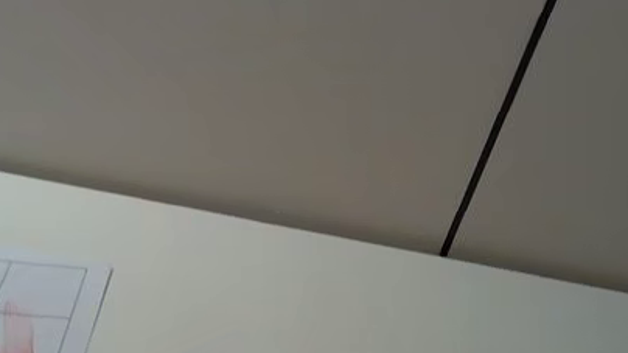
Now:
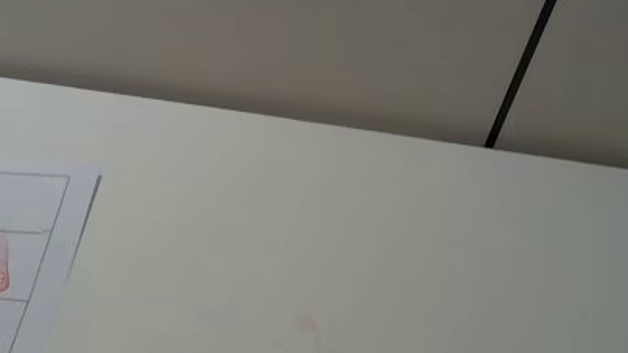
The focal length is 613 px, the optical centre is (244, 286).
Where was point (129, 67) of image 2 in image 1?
[138, 174]
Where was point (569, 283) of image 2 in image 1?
out of view
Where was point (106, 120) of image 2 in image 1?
[117, 219]
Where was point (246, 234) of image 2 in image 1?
[235, 324]
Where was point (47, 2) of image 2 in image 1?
[72, 119]
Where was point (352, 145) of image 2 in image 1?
[325, 249]
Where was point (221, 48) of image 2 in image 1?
[218, 164]
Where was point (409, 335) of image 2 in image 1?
out of view
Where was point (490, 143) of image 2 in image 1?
[444, 252]
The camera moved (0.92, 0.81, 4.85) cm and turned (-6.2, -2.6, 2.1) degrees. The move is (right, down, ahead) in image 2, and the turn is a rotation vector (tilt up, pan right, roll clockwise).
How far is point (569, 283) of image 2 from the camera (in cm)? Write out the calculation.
Same point in image 1: out of view, so can't triangulate
Estimated depth ~ 26.1 cm
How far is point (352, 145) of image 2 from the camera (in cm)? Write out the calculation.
Same point in image 1: (325, 249)
Lens distortion: small
With the camera's turn undone = (325, 249) rotated by (6.2, 2.6, -2.1) degrees = (352, 178)
Disparity in y = 178 - 145 = 33 px
Pixels from centre = 178 - 286 = -108 px
Depth = (focal length * move down - pixels from centre * move ahead) / disparity = (613 * 0.81 - (-108) * 4.85) / 33 = (496.53 - (-523.8)) / 33 = 1020.33 / 33 = 30.9 cm
